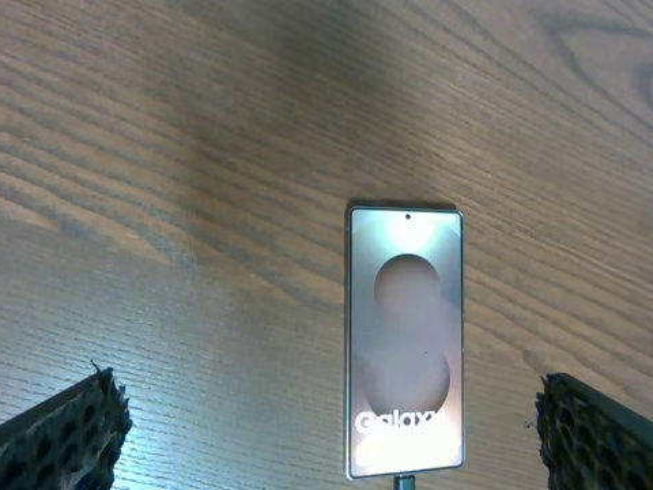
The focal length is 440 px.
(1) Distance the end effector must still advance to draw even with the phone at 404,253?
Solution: Around 0.172 meters to go.
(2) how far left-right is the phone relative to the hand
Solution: It comes to 0.052 meters right.
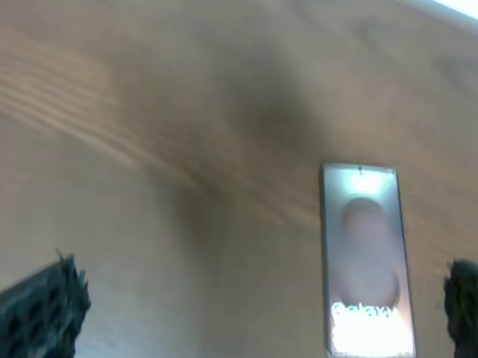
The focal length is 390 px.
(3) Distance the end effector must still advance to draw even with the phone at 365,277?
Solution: Around 0.179 meters to go.
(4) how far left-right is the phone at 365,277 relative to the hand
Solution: It comes to 0.095 meters right.
